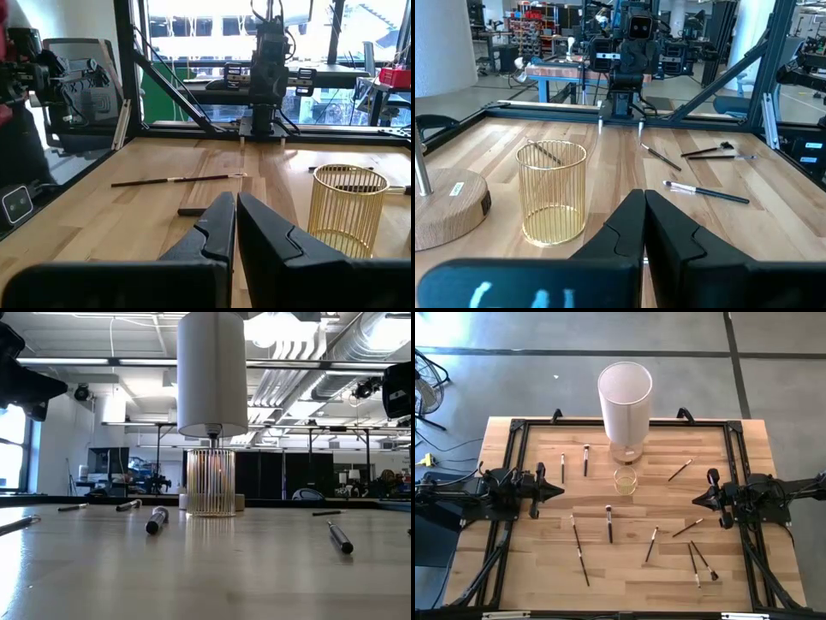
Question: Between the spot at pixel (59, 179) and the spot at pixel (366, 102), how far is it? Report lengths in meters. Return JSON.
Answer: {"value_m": 3.04}

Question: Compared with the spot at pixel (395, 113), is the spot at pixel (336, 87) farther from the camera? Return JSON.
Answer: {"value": false}

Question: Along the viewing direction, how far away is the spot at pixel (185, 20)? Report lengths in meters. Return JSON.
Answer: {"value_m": 2.79}

